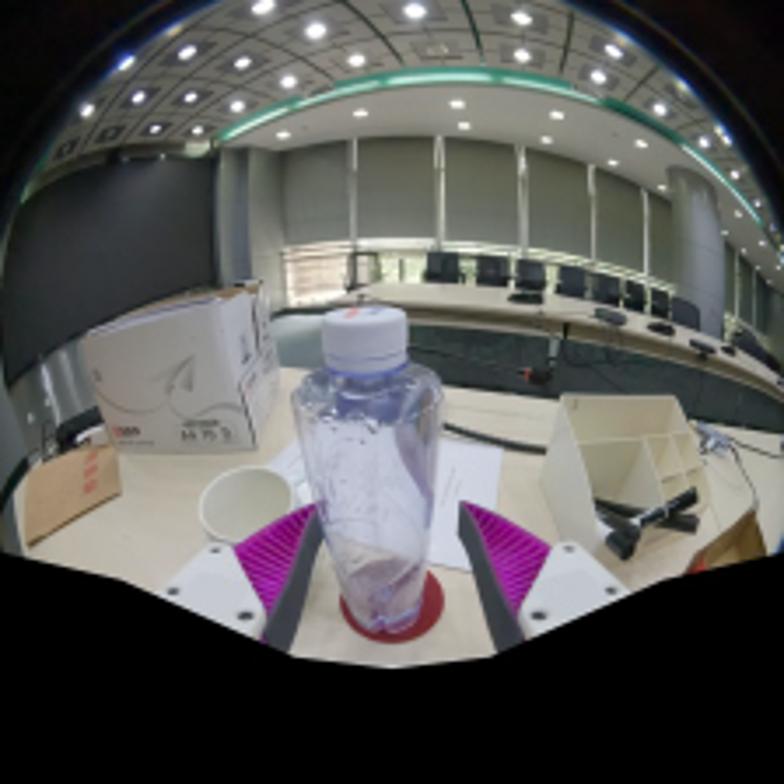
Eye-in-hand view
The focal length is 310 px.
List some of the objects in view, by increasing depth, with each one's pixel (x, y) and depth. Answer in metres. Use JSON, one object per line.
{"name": "clear plastic bottle", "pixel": [369, 421], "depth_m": 0.100}
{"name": "red round coaster", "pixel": [432, 603], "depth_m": 0.217}
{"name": "white bowl", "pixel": [243, 502], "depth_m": 0.236}
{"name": "beige desk organizer", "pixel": [624, 449], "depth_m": 0.257}
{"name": "white cardboard box", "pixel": [194, 376], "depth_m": 0.343}
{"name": "white paper sheet", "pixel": [467, 470], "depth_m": 0.379}
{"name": "black office chair", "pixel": [572, 278], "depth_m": 3.807}
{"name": "black office chair", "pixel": [603, 288], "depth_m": 3.895}
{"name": "black office chair", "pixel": [635, 295], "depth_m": 3.933}
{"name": "black office chair", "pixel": [526, 274], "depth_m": 4.140}
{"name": "black office chair", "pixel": [491, 271], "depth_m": 4.230}
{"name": "black office chair", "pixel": [442, 267], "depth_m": 4.315}

